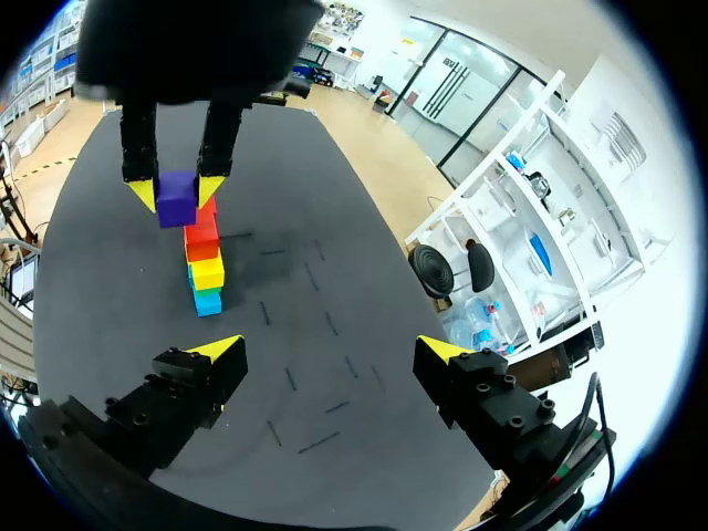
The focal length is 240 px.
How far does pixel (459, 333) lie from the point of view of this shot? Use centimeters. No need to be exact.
98 cm.

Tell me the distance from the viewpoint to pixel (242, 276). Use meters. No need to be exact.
0.29 m.

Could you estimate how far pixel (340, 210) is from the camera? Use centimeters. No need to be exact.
45 cm.

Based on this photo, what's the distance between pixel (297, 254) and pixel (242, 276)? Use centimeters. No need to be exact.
9 cm.

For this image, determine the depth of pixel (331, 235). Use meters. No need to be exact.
0.40 m.

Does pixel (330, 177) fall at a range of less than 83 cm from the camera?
Yes.

